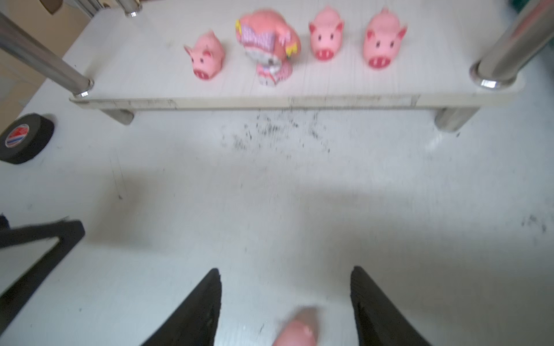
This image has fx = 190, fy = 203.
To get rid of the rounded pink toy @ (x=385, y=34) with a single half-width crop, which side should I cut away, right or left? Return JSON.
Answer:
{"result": "right"}
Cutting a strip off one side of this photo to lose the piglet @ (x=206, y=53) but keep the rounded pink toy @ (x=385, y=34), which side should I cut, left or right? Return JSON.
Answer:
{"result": "left"}
